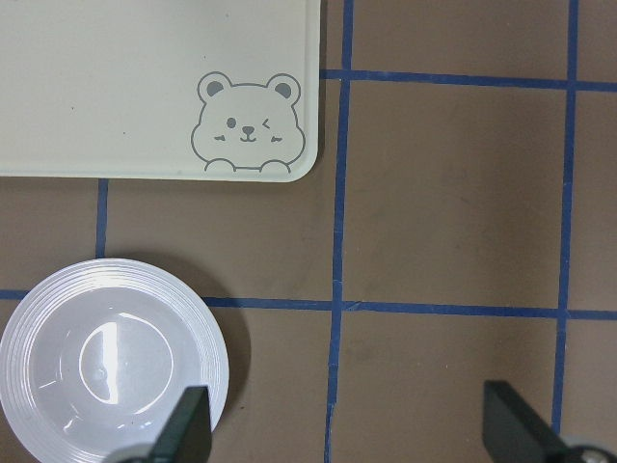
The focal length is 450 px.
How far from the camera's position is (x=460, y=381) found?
0.473 metres

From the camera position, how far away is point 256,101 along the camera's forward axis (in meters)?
0.462

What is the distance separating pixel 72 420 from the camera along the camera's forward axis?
1.475 feet

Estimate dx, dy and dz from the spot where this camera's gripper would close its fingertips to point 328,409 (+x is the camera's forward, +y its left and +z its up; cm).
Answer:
(31.1, -0.7, -12.9)

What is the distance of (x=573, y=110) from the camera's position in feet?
1.541

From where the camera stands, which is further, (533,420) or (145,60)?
(145,60)

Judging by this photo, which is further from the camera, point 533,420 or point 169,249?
point 169,249

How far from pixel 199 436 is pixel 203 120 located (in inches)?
14.94

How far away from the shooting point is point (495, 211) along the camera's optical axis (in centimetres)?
47.0

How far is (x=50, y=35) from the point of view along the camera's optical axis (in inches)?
17.97

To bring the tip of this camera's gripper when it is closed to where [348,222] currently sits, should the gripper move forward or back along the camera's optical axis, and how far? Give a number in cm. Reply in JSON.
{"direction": "forward", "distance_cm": 30.8}

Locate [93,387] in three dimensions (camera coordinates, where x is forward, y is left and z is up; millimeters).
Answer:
(460, 222, -160)

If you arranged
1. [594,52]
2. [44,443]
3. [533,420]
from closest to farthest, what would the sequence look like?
[533,420] < [44,443] < [594,52]

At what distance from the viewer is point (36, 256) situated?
46.3 centimetres

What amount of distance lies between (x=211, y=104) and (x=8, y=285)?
283 mm

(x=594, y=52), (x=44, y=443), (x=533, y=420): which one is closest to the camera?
(x=533, y=420)

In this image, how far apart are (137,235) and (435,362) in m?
0.338

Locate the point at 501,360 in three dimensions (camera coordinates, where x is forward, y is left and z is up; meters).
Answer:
(0.473, -0.202, -0.136)

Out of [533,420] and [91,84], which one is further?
[91,84]

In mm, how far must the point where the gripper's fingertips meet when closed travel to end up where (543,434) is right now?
67

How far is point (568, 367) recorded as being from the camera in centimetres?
47.5

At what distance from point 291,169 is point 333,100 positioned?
0.083 metres

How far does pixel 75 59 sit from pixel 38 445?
387 mm

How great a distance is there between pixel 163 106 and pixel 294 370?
1.001ft

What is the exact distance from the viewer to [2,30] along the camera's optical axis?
0.455m

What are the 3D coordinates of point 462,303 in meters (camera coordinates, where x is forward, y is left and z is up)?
(0.472, -0.159, -0.075)

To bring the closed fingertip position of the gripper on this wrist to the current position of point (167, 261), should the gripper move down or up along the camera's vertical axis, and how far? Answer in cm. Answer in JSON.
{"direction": "up", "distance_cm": 2.6}
